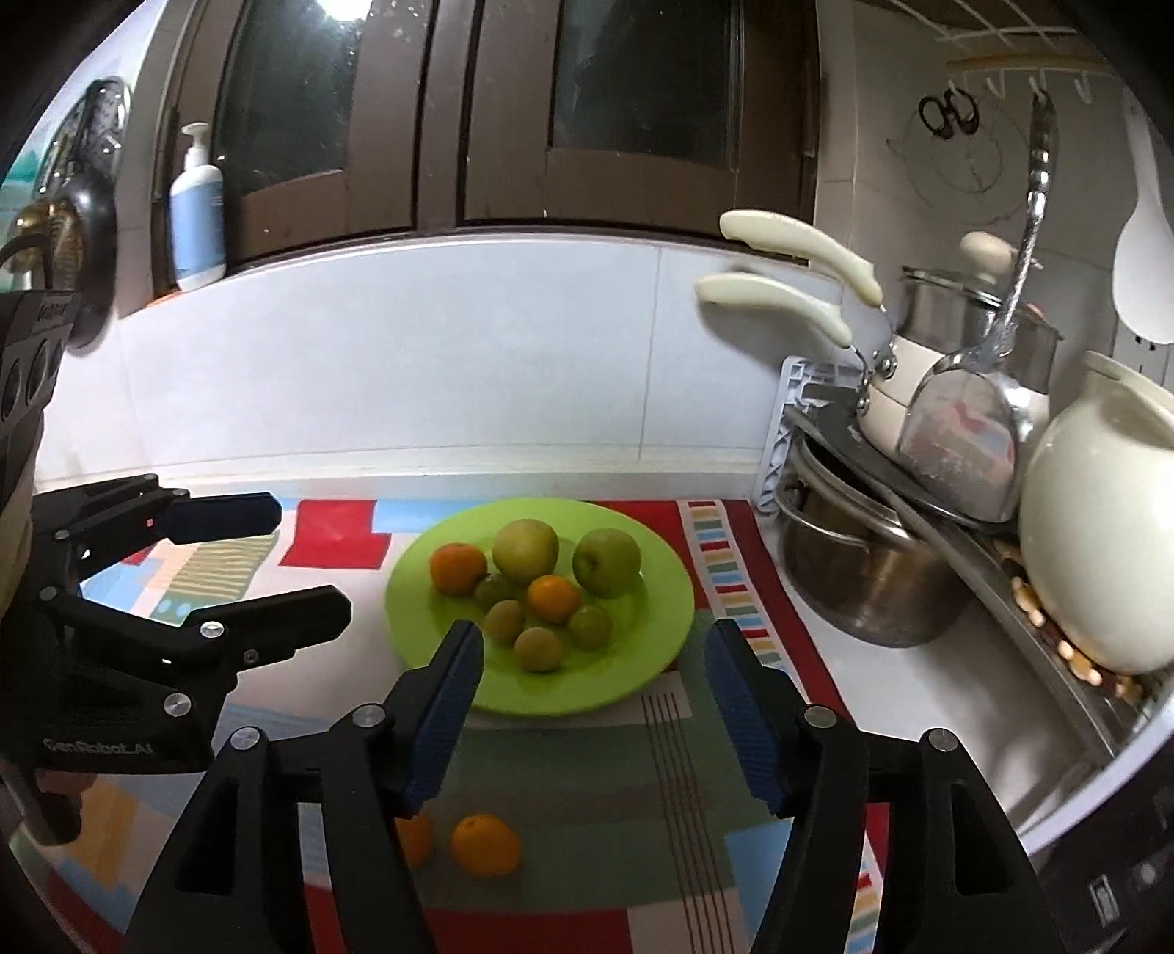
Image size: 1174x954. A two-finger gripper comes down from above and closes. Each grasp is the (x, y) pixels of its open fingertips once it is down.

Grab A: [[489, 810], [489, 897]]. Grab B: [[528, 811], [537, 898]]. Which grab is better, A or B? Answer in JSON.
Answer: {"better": "A", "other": "slips"}

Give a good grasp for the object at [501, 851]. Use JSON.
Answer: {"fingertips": [[442, 874], [534, 830]]}

